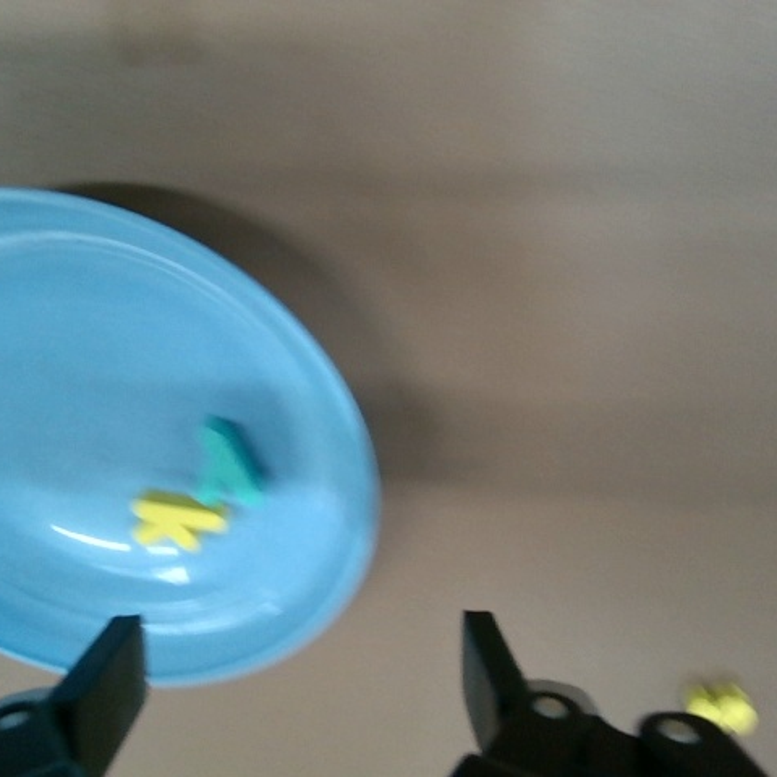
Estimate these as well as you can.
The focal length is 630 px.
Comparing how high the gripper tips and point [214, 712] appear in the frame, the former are higher.
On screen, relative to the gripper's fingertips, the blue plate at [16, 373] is higher.
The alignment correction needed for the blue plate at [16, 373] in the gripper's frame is 10.2 cm left and 6.5 cm up.
